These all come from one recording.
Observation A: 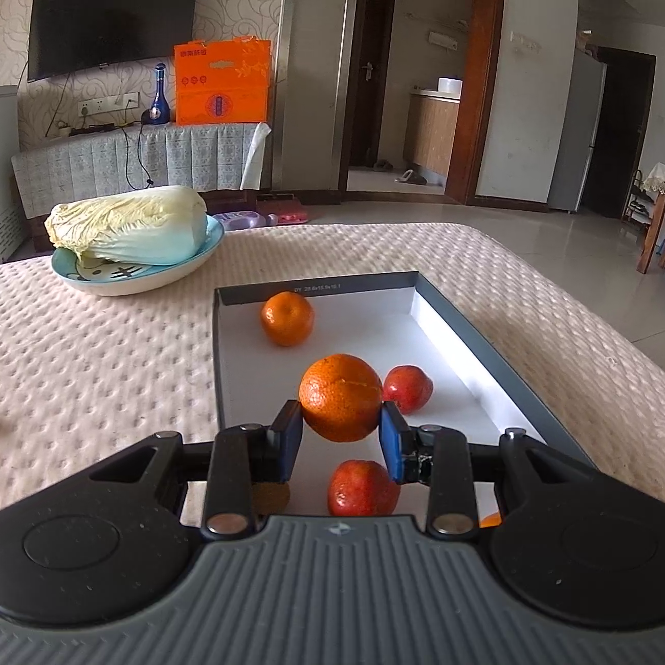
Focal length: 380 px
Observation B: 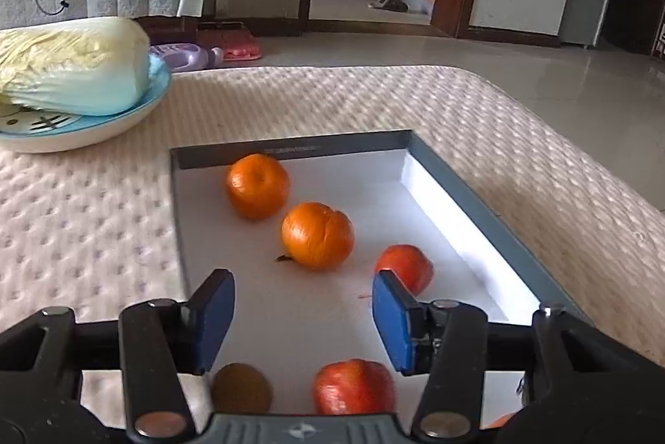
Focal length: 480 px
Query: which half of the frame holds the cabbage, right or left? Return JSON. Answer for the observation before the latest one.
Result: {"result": "left"}
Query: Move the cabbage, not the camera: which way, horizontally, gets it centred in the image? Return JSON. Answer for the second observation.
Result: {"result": "right"}
